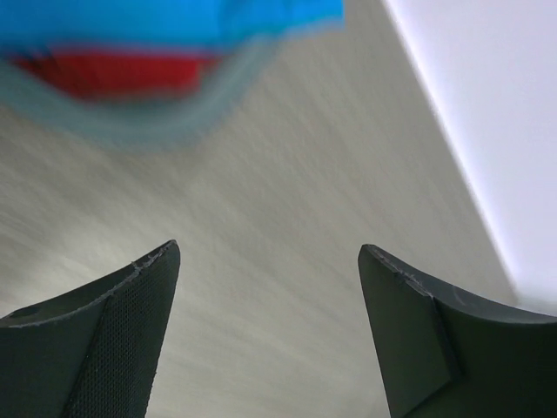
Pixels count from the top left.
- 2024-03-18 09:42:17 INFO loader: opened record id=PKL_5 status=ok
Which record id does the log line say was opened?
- The log line says the record id is PKL_5.
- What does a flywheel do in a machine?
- A flywheel stores rotational energy and helps keep the machine's speed steady.
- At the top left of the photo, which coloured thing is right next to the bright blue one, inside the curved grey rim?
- The red thing
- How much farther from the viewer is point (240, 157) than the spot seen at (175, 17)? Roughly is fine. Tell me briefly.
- Estimated 13 cm.
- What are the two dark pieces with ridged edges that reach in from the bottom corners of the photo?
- Gripper fingers
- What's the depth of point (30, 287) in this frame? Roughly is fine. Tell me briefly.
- It's roughly 22 cm from the lens.
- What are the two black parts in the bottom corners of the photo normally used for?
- They are used to grasp and hold objects.
